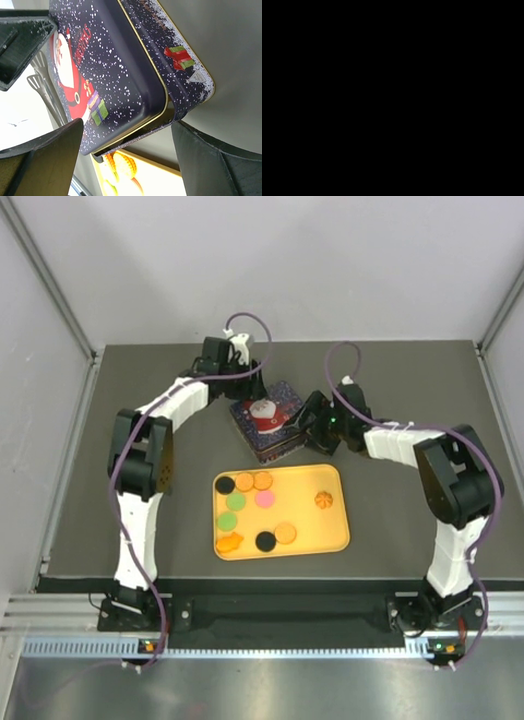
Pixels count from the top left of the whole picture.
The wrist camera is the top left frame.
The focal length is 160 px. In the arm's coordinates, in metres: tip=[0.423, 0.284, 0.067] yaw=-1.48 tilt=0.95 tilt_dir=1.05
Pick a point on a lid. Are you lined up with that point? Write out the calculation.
Lid: at (106, 61)
Going straight down, the gripper lands at: (127, 120)
Error right in the image ≈ 0.008 m (measured parallel to the ground, though from here the point appears left of the landing spot)
Error up in the image ≈ 0.057 m
Image right, in the arm's axes = (cos(yaw), sin(yaw)) = (cos(-1.48), sin(-1.48)) = (0.091, -0.996)
Image up, in the arm's axes = (-sin(yaw), cos(yaw)) = (0.996, 0.091)
Move = error right * image right + error up * image up = 0.008 * (0.091, -0.996) + 0.057 * (0.996, 0.091) = (0.058, -0.003) m
New position = tip + move = (0.423, 0.284) + (0.058, -0.003) = (0.481, 0.281) m
Length of the move = sqrt(0.058^2 + (-0.003)^2) = 0.058 m
Lined up (within 0.02 m)? 0.058 >= 0.02, so no
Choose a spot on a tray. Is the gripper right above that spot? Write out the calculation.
Tray: at (163, 181)
Going straight down, the gripper lands at: (127, 120)
Error right in the image ≈ 0.017 m
Error up in the image ≈ -0.100 m
Image right, in the arm's axes = (cos(yaw), sin(yaw)) = (cos(-1.48), sin(-1.48)) = (0.091, -0.996)
Image up, in the arm's axes = (-sin(yaw), cos(yaw)) = (0.996, 0.091)
Move = error right * image right + error up * image up = 0.017 * (0.091, -0.996) + (-0.100) * (0.996, 0.091) = (-0.098, -0.026) m
New position = tip + move = (0.423, 0.284) + (-0.098, -0.026) = (0.325, 0.258) m
Length of the move = sqrt((-0.098)^2 + (-0.026)^2) = 0.101 m
Lined up (within 0.02 m)? 0.101 >= 0.02, so no
